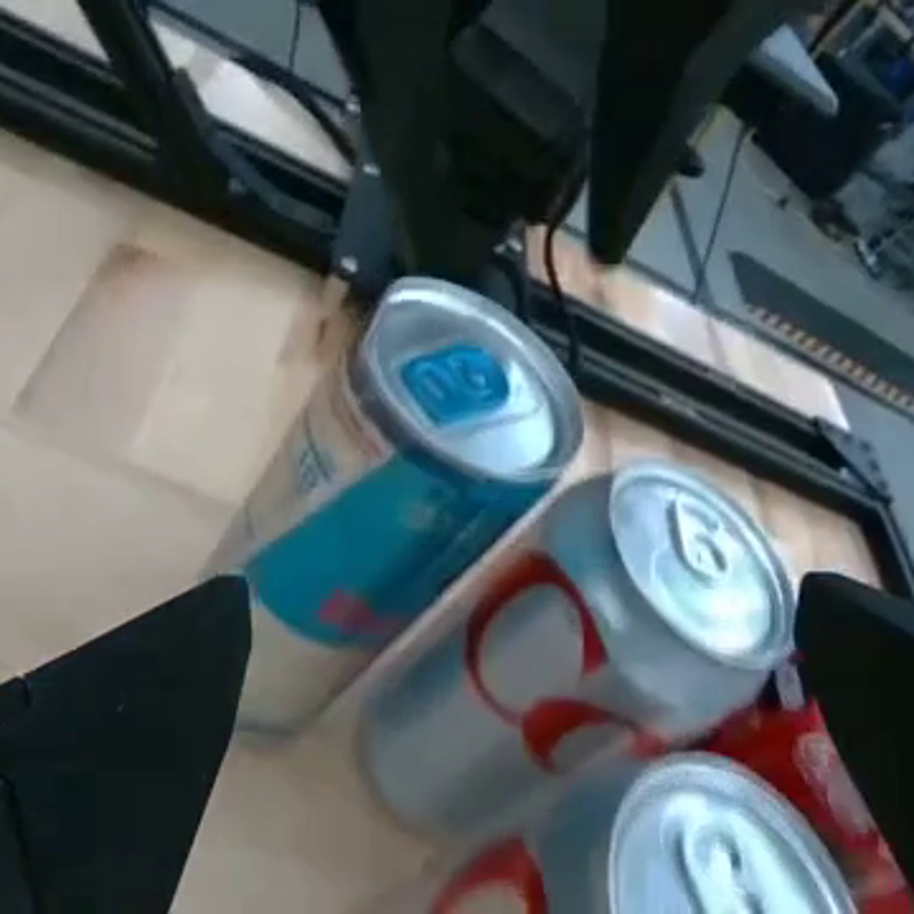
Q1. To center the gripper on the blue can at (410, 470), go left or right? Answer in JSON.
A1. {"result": "left"}

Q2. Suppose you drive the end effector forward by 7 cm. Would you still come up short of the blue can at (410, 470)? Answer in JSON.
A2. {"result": false}

